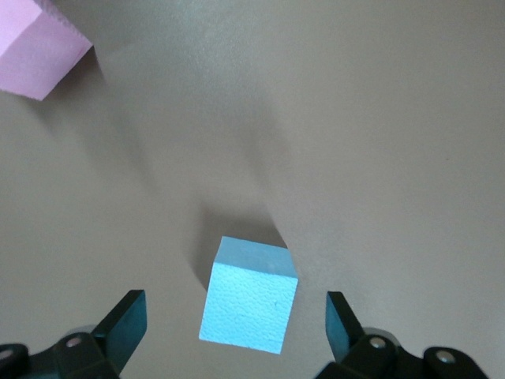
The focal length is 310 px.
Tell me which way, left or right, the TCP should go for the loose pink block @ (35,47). Confirmed: left.
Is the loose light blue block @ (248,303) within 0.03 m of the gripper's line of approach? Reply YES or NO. YES.
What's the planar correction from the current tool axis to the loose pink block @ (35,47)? It's 13.6 cm to the left and 15.5 cm up.
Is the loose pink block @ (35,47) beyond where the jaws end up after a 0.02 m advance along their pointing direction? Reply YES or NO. YES.
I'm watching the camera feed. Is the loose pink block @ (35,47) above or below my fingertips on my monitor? The loose pink block @ (35,47) appears above the fingertips in the picture.
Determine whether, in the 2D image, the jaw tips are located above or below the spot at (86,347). In the 2D image, the jaw tips are above the spot at (86,347).
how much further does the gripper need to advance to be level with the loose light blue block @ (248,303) The loose light blue block @ (248,303): 4.6 cm.
